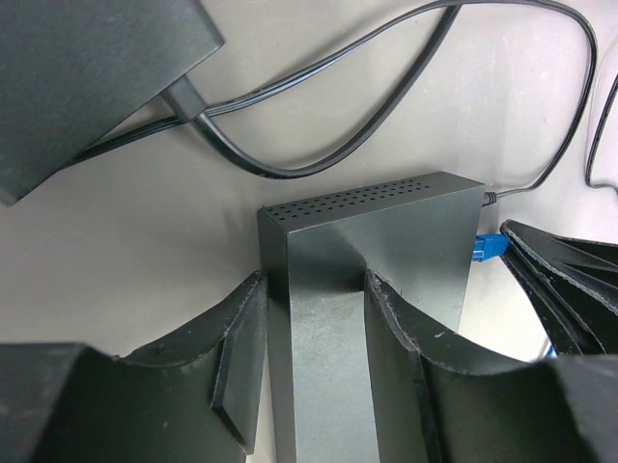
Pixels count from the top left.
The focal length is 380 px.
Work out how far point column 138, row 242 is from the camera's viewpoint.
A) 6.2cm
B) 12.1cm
B)
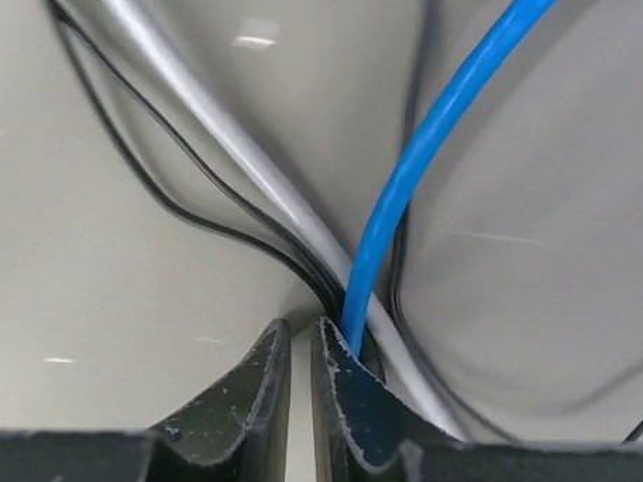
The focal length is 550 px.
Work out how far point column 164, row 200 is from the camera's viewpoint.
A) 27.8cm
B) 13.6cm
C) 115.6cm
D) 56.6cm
B)
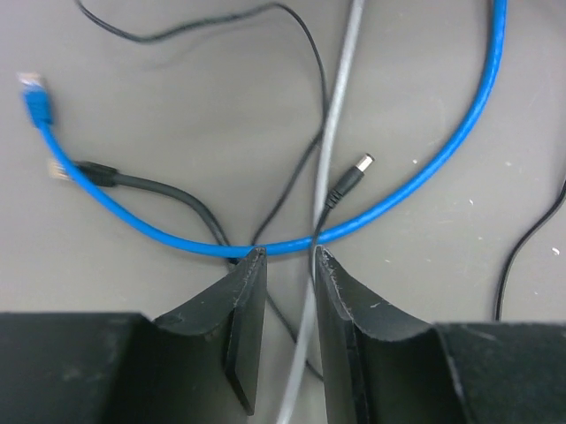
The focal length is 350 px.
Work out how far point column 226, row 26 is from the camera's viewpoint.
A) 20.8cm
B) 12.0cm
A)
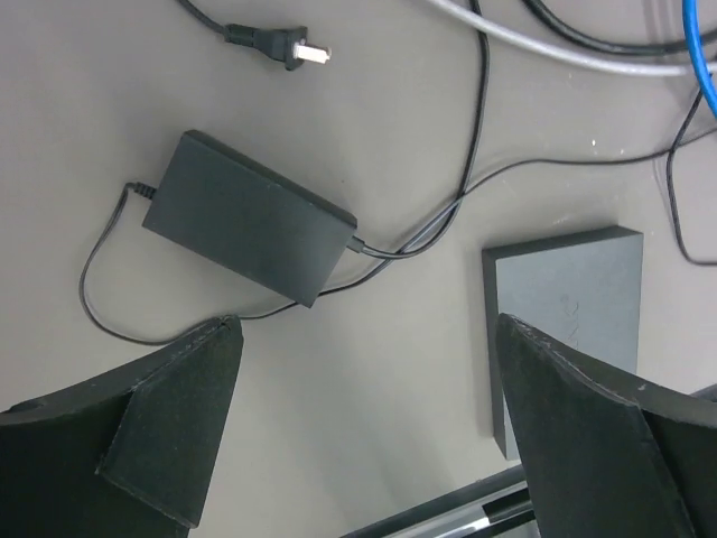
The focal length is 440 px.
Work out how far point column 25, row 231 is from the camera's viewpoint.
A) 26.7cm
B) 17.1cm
A)
